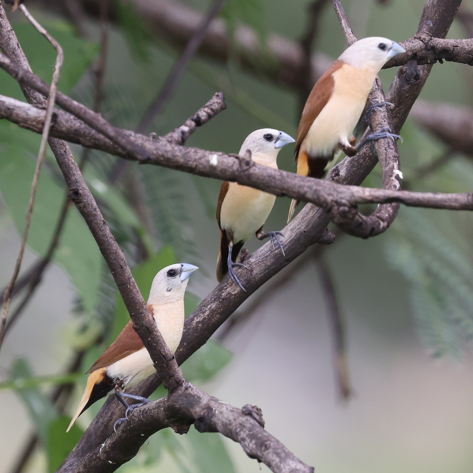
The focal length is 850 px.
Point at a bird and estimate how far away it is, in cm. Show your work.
Location: (340, 107)
Edges: (287, 220), (378, 36)
Size in pixels = sqrt((378 - 287)^2 + (220 - 36)^2) = 205 px
Physical size: about 10.0 cm
Distance from the camera = focal length * physical size / size in pixels = 850 * 10.0 / 205 = 41.5 cm
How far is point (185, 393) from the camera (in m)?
0.41
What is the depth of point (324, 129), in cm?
41.0
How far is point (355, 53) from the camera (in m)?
0.42
